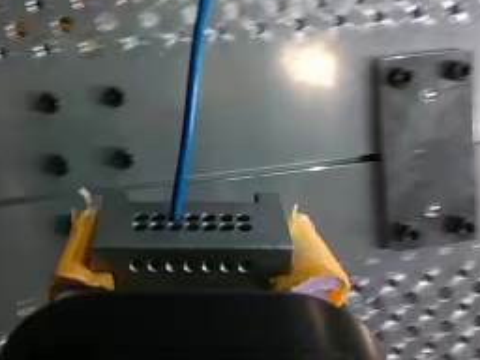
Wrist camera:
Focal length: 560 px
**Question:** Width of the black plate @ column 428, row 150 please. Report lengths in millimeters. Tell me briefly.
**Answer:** The width of the black plate @ column 428, row 150 is 51 millimeters.

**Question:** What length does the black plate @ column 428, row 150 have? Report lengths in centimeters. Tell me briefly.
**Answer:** From one end to the other, the black plate @ column 428, row 150 is roughly 10.0 centimeters.

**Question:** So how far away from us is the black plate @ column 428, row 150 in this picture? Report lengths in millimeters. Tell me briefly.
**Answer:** The black plate @ column 428, row 150 is at a depth of 287 millimeters.

